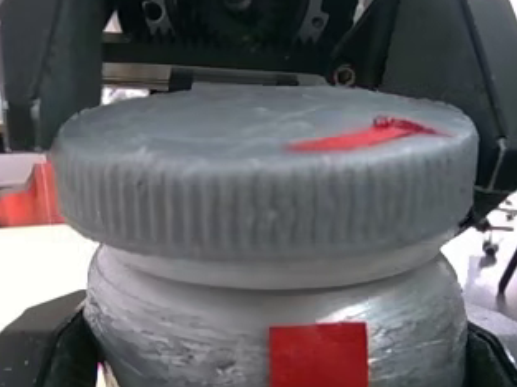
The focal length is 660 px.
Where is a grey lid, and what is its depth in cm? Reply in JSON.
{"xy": [227, 174], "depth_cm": 6.1}
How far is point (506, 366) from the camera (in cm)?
7.5
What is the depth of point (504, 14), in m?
0.092
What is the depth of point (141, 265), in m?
0.071
